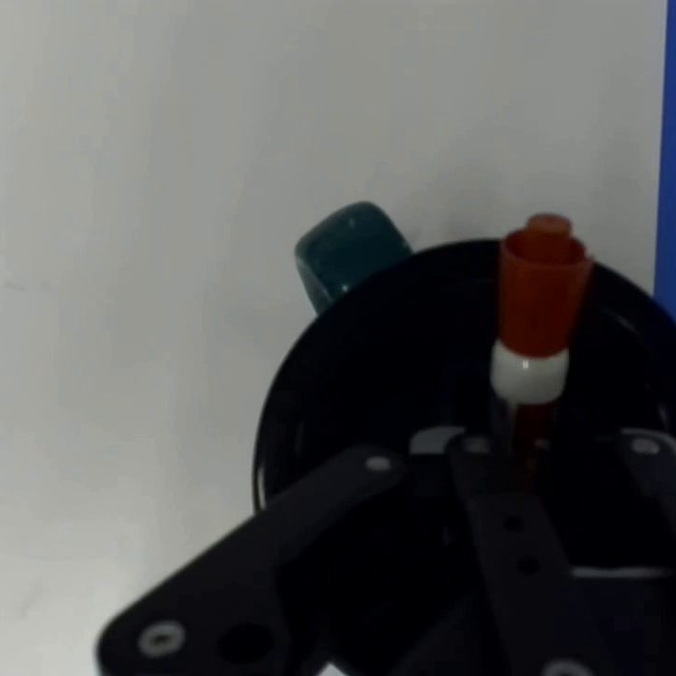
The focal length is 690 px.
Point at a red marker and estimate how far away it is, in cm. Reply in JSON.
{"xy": [542, 300], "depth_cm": 13.0}
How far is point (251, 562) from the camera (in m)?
0.096
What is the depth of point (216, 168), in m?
0.265
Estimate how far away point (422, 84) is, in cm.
27.3
